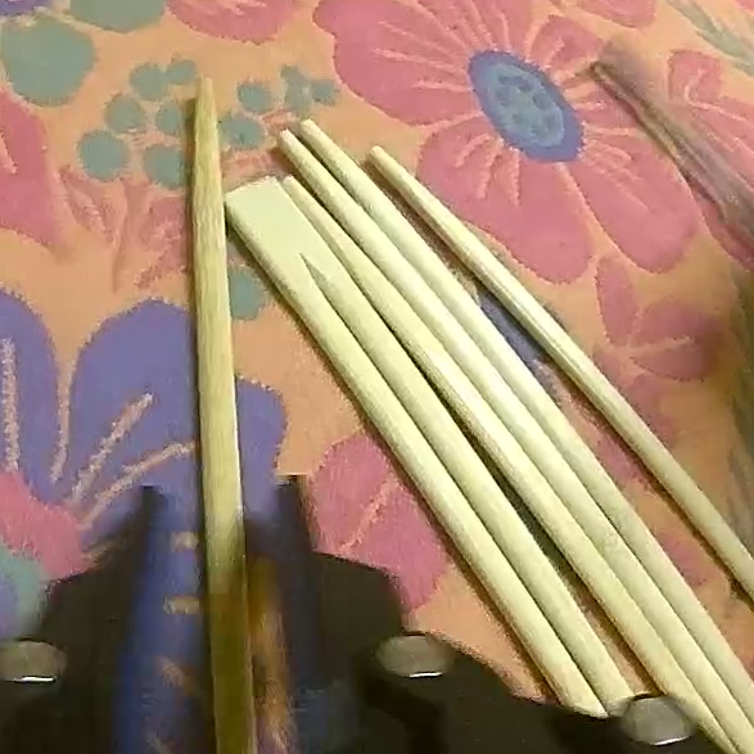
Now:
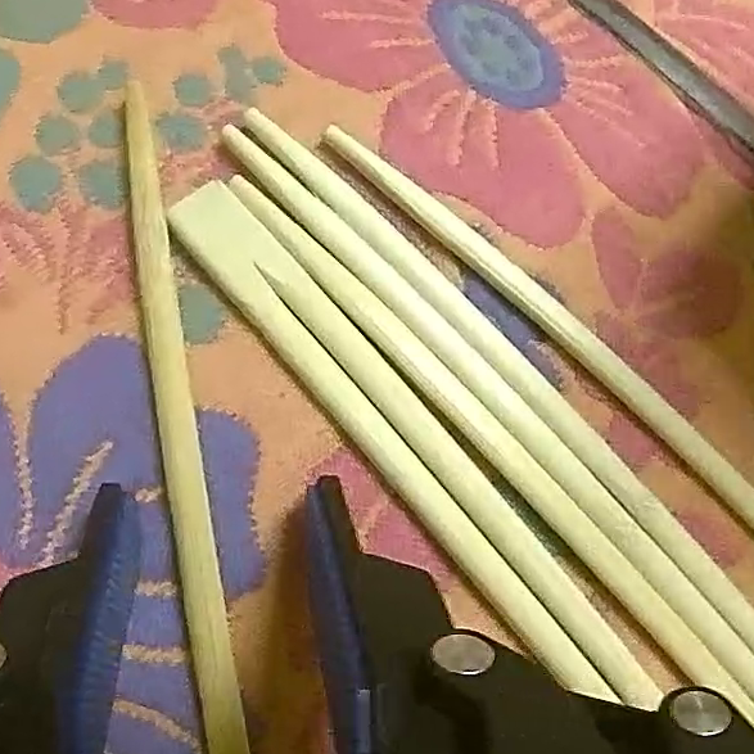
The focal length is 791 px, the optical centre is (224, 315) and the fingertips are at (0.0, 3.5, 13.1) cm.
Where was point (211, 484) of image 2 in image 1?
[242, 447]
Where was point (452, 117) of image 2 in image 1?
[482, 157]
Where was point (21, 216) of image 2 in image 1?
[84, 182]
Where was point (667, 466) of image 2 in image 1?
[646, 490]
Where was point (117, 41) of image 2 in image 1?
[188, 43]
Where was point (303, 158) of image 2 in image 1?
[351, 170]
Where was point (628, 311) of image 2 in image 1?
[623, 348]
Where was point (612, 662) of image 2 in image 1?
[591, 658]
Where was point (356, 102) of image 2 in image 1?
[398, 131]
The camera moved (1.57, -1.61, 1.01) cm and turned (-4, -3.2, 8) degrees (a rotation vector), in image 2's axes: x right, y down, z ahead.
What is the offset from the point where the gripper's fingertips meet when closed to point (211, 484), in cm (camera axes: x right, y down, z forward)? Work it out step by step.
Match in image 1: (242, 447)
Lens distortion: small
Corrected for the turn = (242, 447) rotated by (4, 3.2, -8) degrees = (300, 384)
Disparity in y = 384 − 484 = -100 px
Pixels from centre = 384 − 315 = 69 px
Depth = (focal length × move down − pixels from centre × move ahead) / disparity = (791 × (-1.61) − 69 × 1.01) / (-100) = (-1273.51 − 69.69) / (-100) = -1343.2 / (-100) = 13.4 cm
Right of the camera = (x − centre x) × depth / focal length = (211 − 224) × 13.4 / 791 = -0.2 cm
Down from the camera = (y − centre y) × depth / focal length = (484 − 315) × 13.4 / 791 = 2.9 cm
Offset = (right, down, depth) − fingertips = (-0.2, 2.9, 13.4) − (0.0, 3.5, 13.1) = (-0.2, -0.6, 0.3) cm
If I closed now, would that point be between the fingertips? yes
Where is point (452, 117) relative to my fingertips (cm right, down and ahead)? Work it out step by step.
Match in image 1: (482, 157)
Lens distortion: noticeable, but triangulation still works here
Corrected for the turn = (482, 157) rotated by (4, 3.2, -8) degrees = (507, 56)
Disparity in y = 56 − 117 = -61 px
Pixels from centre = 56 − 315 = -259 px
Depth = (focal length × move down − pixels from centre × move ahead) / disparity = (791 × (-1.61) − (-259) × 1.01) / (-61) = (-1273.51 − (-261.59)) / (-61) = -1011.92 / (-61) = 16.6 cm
Right of the camera ≈ 5.1 cm
Down from the camera ≈ -4.4 cm
Offset = (right, down, depth) − fingertips = (5.1, -4.4, 16.6) − (0.0, 3.5, 13.1) = (5.1, -7.9, 3.5) cm
If I closed now, would that point be between the fingertips? no
